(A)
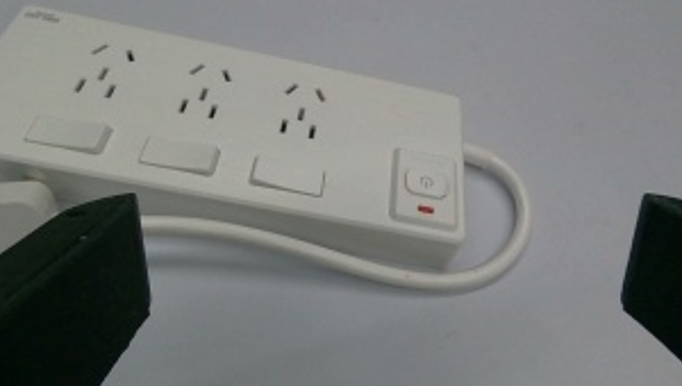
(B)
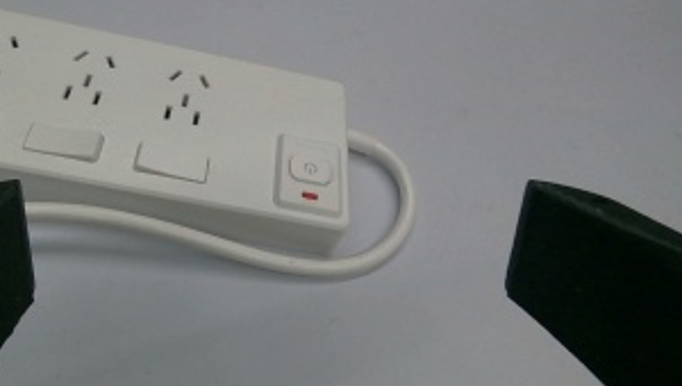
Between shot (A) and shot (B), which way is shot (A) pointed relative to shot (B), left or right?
left

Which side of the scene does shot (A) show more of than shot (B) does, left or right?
left

